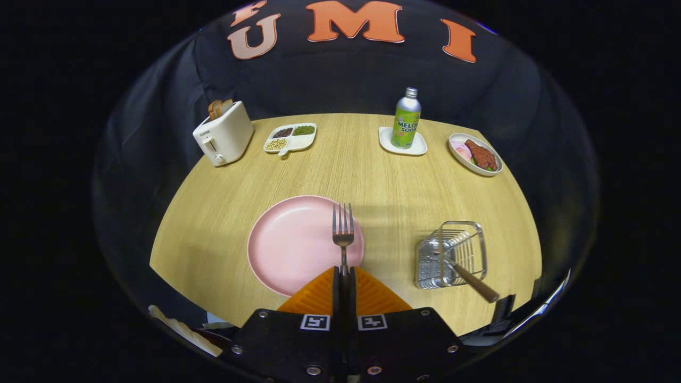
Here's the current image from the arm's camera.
**Question:** Could you estimate how far the bench at <372, 175> is from the camera?
a. 77 cm
b. 39 cm
c. 55 cm
d. 28 cm
**Answer:** b

**Question:** How far are the point at <421, 157> and the bench at <372, 175> from each other?
a. 30 cm
b. 56 cm
c. 16 cm
d. 9 cm
**Answer:** c

**Question:** If I drew a straight line from the point at <357, 234> to the point at <305, 146>, how long would it be?
a. 32 cm
b. 69 cm
c. 149 cm
**Answer:** a

**Question:** Distance of the point at <244, 127> from the lens?
a. 23 cm
b. 47 cm
**Answer:** b

**Question:** Is the point at <346, 159> at a shallower depth than the point at <357, 234>?
a. Yes
b. No
**Answer:** b

